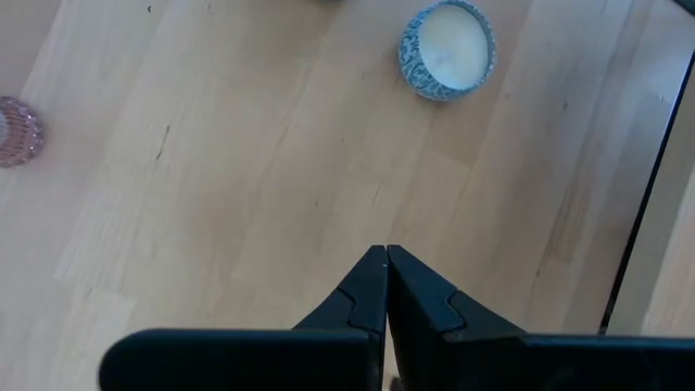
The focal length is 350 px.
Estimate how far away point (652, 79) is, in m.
0.32
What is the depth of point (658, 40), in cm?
32.4
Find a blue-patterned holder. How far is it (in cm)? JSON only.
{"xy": [430, 88], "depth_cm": 23.2}
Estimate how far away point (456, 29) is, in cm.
23.1
